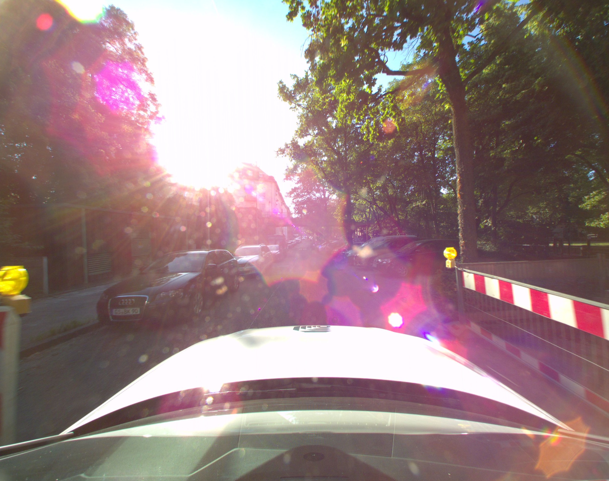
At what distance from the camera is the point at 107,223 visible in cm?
918

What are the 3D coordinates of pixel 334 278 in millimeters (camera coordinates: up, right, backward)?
(-1617, 1099, -9557)

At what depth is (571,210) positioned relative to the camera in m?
41.0

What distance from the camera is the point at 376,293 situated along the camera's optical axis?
6.62m

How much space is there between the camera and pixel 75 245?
7.88m

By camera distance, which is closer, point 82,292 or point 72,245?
point 82,292

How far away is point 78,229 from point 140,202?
60.0 ft

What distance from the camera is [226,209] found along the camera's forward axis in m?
20.8

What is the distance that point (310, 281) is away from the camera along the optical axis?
8857mm

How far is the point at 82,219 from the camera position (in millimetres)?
8127

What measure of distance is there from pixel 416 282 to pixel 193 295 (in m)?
4.93

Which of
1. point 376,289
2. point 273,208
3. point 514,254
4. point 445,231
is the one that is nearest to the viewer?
point 376,289

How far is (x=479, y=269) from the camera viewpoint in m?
3.68

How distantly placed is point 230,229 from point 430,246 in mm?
16068

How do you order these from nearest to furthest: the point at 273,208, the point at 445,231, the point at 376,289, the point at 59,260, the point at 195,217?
1. the point at 376,289
2. the point at 59,260
3. the point at 195,217
4. the point at 445,231
5. the point at 273,208

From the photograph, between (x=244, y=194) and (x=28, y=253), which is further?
(x=244, y=194)

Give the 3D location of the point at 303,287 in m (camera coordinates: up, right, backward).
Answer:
(-1.61, -0.17, -7.69)

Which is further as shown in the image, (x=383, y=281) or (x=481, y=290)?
(x=383, y=281)

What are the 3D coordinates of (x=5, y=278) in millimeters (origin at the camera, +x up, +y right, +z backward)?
(-974, -7565, -5684)

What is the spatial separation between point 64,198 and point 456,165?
2231 centimetres

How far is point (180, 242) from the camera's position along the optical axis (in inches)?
567

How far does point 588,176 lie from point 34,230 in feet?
136

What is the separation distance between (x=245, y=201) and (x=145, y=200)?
33.7 meters
